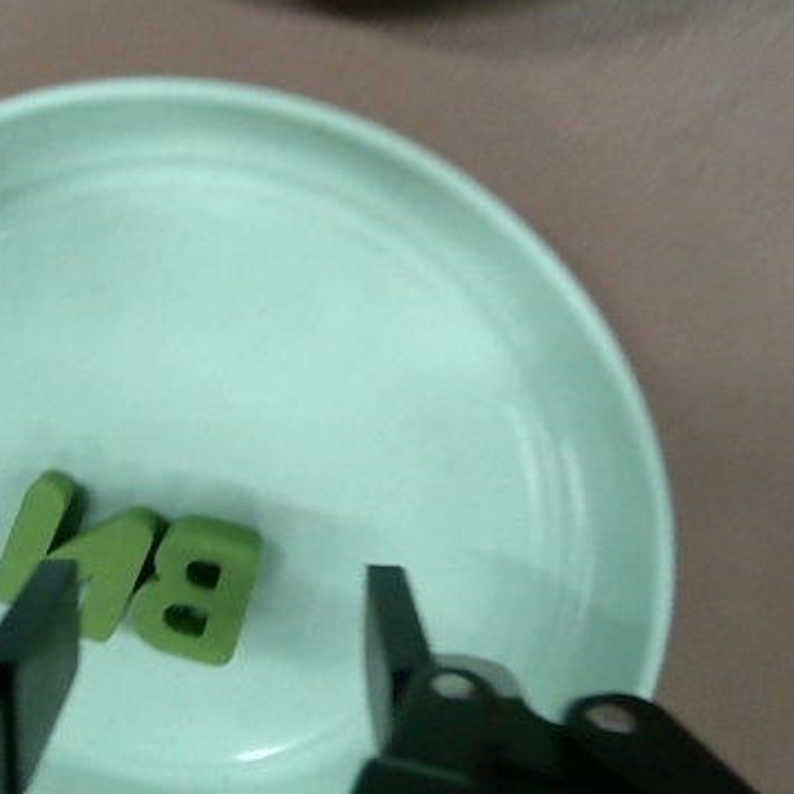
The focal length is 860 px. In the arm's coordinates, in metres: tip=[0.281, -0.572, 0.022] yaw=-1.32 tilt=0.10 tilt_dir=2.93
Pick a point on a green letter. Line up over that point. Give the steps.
Green letter: pixel (191, 609)
Spot straight below the gripper: (227, 598)
Gap right in the image: about -0.009 m
Gap up in the image: about -0.005 m
Image right, in the arm's axes = (cos(yaw), sin(yaw)) = (cos(-1.32), sin(-1.32)) = (0.248, -0.969)
Image up, in the arm's axes = (-sin(yaw), cos(yaw)) = (0.969, 0.248)
Move = gap right * image right + gap up * image up = -0.009 * (0.248, -0.969) + (-0.005) * (0.969, 0.248) = (-0.007, 0.007) m
Target = tip + move = (0.281, -0.572) + (-0.007, 0.007) = (0.274, -0.565) m
Length of the move = sqrt((-0.007)^2 + 0.007^2) = 0.010 m
Lined up to begin with (within 0.02 m)? 0.010 < 0.02, so yes
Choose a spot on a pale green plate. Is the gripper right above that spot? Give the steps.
Pale green plate: pixel (202, 297)
Spot straight below the gripper: (227, 598)
Gap right in the image: about -0.005 m
Gap up in the image: about 0.061 m
Image right, in the arm's axes = (cos(yaw), sin(yaw)) = (cos(-1.32), sin(-1.32)) = (0.248, -0.969)
Image up, in the arm's axes = (-sin(yaw), cos(yaw)) = (0.969, 0.248)
Move = gap right * image right + gap up * image up = -0.005 * (0.248, -0.969) + 0.061 * (0.969, 0.248) = (0.058, 0.020) m
Target = tip + move = (0.281, -0.572) + (0.058, 0.020) = (0.339, -0.552) m
Length of the move = sqrt(0.058^2 + 0.020^2) = 0.061 m
Lined up (within 0.02 m)? 0.061 >= 0.02, so no
